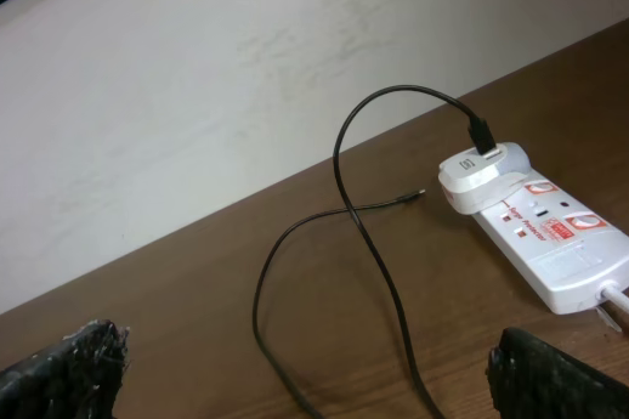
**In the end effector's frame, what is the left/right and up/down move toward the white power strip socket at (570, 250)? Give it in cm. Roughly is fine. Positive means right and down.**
+17, +7

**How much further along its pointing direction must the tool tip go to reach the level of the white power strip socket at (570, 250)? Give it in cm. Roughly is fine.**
15

